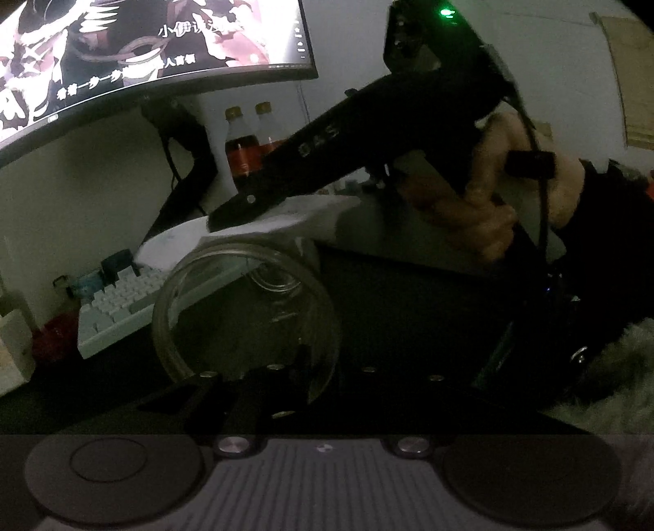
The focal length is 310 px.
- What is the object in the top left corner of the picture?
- A lit monitor screen
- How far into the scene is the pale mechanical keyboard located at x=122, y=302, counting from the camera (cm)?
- about 30.9 centimetres
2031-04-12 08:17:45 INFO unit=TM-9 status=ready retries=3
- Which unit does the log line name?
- The log line names unit TM-9.
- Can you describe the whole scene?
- A dim view of a dark desk against a pale wall, with a clear round container lying open in front of the camera. A lit screen, a keyboard and some bottles are around it, and on the right a hand holds a black device with a green light.
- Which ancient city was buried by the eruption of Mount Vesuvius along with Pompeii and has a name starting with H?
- Herculaneum
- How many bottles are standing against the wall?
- There are two bottles.
